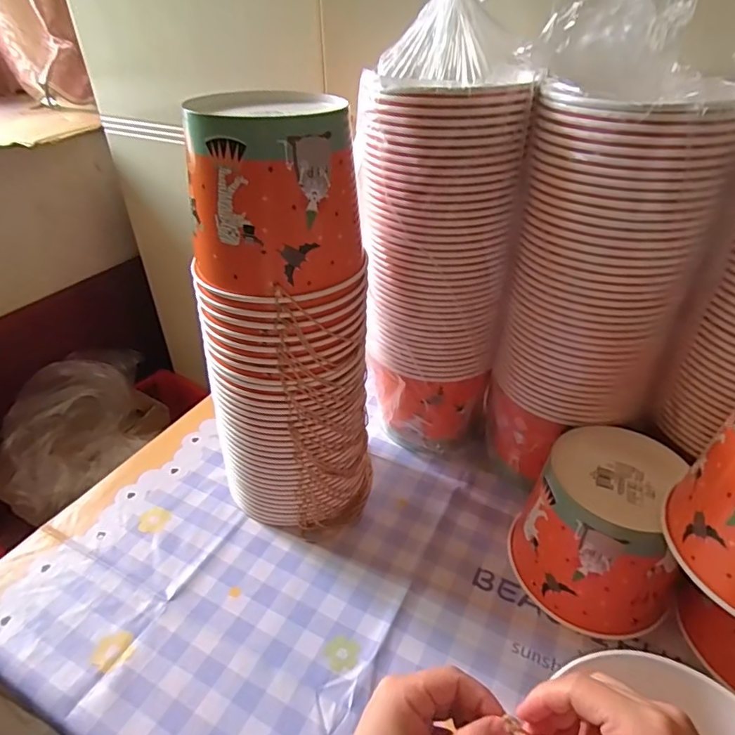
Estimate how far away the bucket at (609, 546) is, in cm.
49.4
